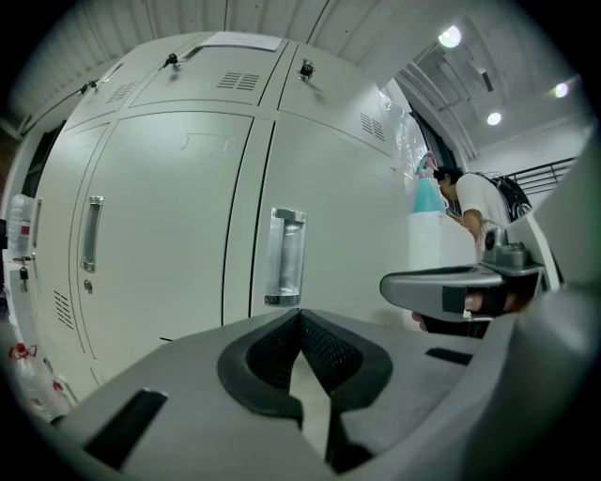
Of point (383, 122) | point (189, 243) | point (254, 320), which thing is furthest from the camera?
point (383, 122)

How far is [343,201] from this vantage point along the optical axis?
0.663 feet

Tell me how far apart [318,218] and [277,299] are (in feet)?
0.380

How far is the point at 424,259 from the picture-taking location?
20.0 cm

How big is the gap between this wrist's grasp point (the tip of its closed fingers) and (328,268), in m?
0.084

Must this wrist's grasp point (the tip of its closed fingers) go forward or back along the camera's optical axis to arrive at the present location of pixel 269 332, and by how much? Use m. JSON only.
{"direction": "back", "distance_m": 0.042}

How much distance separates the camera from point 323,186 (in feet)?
0.632

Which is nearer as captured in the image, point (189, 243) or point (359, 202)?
point (189, 243)

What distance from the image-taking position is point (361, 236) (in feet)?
0.686

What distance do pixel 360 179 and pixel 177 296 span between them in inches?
12.06

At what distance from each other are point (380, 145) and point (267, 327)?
0.367m

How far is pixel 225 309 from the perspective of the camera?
142 mm

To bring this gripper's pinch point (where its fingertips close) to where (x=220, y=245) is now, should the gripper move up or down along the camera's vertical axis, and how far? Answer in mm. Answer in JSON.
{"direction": "up", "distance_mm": 47}

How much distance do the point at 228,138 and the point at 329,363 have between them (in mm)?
249

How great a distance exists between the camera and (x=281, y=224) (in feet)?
0.556

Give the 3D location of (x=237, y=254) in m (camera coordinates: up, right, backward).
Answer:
(-0.016, -0.071, -0.151)

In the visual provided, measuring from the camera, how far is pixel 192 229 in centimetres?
13.6

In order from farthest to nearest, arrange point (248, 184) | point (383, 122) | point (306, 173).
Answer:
point (383, 122), point (306, 173), point (248, 184)

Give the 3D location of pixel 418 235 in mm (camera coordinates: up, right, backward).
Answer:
(9, 215, -215)

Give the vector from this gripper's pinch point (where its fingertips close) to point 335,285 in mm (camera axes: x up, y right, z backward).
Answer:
(-10, 42, -80)

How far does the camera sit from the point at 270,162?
0.170m

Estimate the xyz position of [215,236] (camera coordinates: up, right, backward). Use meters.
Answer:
(0.004, -0.094, -0.144)

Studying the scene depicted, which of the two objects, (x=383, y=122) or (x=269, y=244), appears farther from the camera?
(x=383, y=122)

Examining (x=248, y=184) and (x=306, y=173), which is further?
(x=306, y=173)

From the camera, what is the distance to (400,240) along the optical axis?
0.786 feet

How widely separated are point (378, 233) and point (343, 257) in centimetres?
8.5

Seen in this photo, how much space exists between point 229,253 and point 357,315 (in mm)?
205
